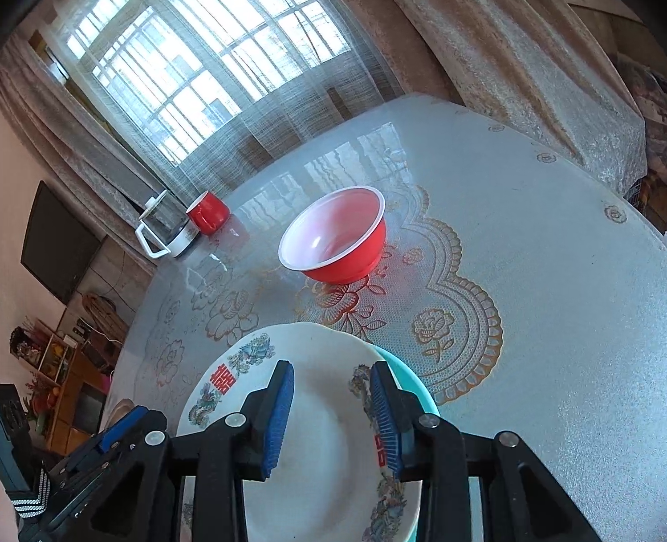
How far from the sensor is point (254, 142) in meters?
0.993

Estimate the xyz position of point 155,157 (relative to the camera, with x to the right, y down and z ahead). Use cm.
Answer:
(-74.9, -50.0, 91.2)

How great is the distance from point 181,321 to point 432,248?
422 mm

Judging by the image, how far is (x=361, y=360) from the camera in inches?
5.95

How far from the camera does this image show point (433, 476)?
0.050 meters

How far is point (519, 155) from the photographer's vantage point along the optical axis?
10.45 inches

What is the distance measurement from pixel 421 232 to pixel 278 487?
264 millimetres

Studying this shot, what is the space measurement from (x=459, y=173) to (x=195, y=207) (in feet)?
1.834

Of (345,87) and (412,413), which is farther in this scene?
(345,87)

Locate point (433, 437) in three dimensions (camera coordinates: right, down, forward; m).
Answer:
(0.029, 0.047, 0.065)

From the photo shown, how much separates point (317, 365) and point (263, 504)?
0.395 ft

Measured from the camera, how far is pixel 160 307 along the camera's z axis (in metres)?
0.543

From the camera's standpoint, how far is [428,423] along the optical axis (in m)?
0.071

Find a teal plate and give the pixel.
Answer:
(409,381)

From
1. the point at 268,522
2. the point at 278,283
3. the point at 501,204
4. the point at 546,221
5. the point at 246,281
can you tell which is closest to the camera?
the point at 268,522

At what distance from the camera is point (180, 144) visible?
110.0cm

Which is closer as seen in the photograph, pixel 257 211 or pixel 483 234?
pixel 483 234

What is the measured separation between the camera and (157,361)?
0.392 meters
